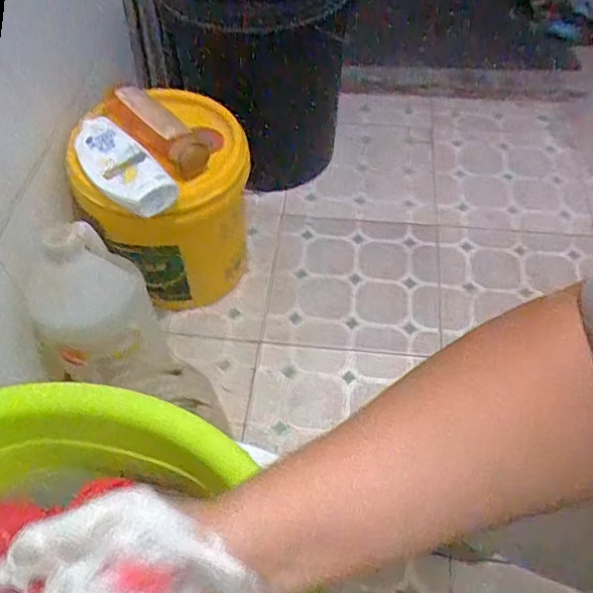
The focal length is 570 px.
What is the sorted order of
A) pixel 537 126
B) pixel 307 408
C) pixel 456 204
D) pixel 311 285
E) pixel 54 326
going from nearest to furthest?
pixel 54 326 → pixel 307 408 → pixel 311 285 → pixel 456 204 → pixel 537 126

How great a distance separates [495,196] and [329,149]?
0.344 metres

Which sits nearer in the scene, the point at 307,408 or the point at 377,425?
the point at 377,425

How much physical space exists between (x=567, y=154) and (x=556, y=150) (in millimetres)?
23

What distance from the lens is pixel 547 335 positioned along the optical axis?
0.291m

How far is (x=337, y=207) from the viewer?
1.118m

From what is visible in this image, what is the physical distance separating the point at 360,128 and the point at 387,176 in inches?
6.62

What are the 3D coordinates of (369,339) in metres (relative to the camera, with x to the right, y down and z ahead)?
(0.120, 0.070, 0.938)

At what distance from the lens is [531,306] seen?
0.306m

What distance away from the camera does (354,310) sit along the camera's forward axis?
0.969 m

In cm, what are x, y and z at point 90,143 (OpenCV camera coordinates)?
(-28.0, -20.8, 77.6)

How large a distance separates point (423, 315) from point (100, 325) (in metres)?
0.527

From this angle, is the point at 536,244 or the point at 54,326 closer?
the point at 54,326

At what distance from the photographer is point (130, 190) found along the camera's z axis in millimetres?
721

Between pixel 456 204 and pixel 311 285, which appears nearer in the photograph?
pixel 311 285

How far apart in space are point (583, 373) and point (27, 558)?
281 mm

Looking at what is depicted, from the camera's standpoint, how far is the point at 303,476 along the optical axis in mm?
268

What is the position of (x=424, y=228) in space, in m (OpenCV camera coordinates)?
(0.241, -0.129, 1.079)

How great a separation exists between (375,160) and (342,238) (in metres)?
0.212

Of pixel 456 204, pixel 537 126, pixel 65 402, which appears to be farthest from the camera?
pixel 537 126

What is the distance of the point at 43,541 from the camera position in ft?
0.880

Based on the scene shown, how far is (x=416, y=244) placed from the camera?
106.1cm

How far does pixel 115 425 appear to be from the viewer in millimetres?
381
